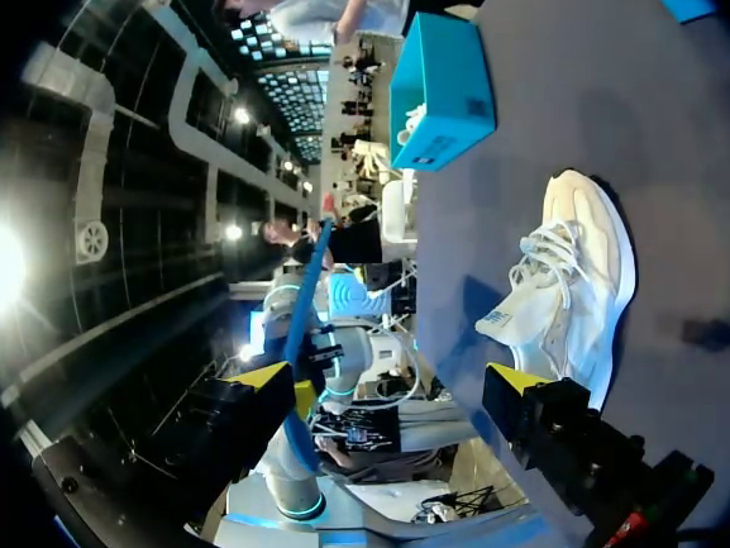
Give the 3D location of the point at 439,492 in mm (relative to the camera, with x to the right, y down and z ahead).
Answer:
(786, 2552, 2222)

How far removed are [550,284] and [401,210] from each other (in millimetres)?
1613

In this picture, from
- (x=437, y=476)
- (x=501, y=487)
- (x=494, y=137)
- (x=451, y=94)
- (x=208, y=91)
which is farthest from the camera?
(x=208, y=91)

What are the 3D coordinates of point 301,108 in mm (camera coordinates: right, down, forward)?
(-2044, -5016, 6843)

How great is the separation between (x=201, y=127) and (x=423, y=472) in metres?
7.252

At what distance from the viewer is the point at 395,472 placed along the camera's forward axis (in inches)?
96.29

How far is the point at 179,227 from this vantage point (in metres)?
4.353

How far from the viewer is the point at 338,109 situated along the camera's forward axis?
6.241m

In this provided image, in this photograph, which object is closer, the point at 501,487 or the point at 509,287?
the point at 509,287

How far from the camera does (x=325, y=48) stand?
502.6 centimetres

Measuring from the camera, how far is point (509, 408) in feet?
0.256

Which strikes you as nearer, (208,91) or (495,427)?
(495,427)

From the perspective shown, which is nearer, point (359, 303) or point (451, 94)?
point (451, 94)

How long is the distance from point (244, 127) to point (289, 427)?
26.071 ft

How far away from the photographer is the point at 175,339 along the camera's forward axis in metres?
4.215

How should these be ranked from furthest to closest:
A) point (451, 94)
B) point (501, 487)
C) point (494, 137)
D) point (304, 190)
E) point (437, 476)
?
point (304, 190) > point (437, 476) > point (501, 487) > point (494, 137) > point (451, 94)

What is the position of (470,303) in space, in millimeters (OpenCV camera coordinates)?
(239, 67, 573)

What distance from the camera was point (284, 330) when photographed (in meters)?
0.338

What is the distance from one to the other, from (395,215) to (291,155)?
710.6cm

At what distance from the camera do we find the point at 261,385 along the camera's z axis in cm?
8.8

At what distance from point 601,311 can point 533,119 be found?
30.1 centimetres

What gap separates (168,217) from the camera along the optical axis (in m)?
4.042

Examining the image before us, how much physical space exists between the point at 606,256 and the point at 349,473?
3310mm
